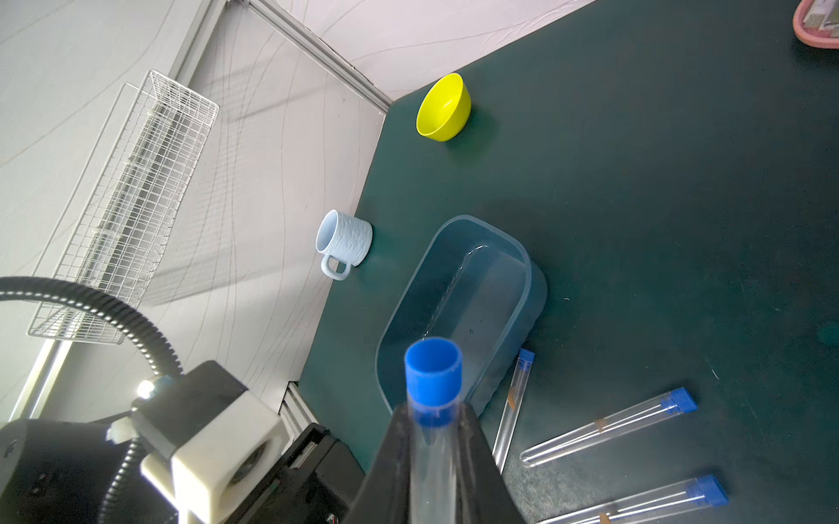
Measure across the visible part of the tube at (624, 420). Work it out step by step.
Actual size ≈ 15.9 cm
Edges: (520, 457), (691, 397)
Apparent size = √((691 - 520)² + (457 - 397)²) = 181 px
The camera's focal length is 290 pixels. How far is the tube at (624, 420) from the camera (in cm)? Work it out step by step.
Distance = focal length × actual size / apparent size = 290 × 15.9 / 181 = 25.5 cm
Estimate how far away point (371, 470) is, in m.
0.065
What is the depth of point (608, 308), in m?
0.289
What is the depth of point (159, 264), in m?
0.552
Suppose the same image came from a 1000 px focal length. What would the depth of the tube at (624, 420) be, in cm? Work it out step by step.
Distance = focal length × actual size / apparent size = 1000 × 15.9 / 181 = 87.8 cm
